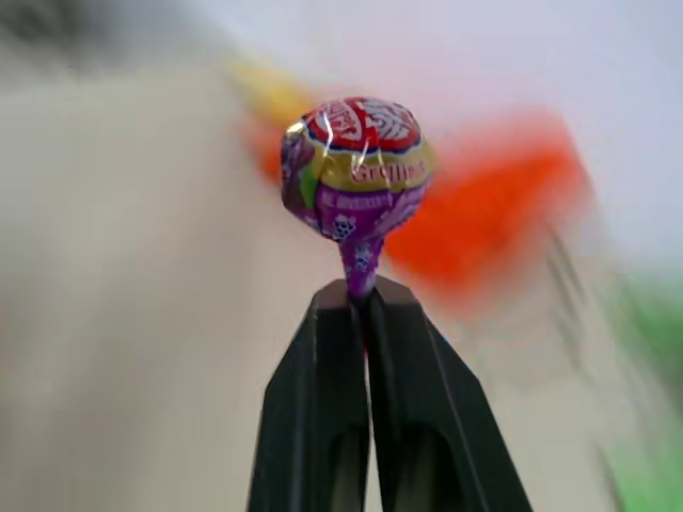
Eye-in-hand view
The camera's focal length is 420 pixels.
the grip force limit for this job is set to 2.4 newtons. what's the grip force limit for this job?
2.4 newtons
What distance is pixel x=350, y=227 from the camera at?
0.081 m
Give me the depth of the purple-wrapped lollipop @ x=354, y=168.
0.080 m
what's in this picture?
a black two-fingered gripper is holding up a lollipop in a shiny purple, yellow and red wrapper against a very blurry background.
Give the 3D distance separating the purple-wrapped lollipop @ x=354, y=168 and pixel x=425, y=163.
0.015 m
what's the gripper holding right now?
a wrapped lollipop
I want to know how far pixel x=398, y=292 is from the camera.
0.087 m
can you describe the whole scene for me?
a wrapped lollipop is held at the tips of two dark gripper fingers in the middle of the view. behind it everything is blurred, with a pale beige and whitish backdrop, a bright orange-red shape with a bit of yellow, and some green at the lower right.
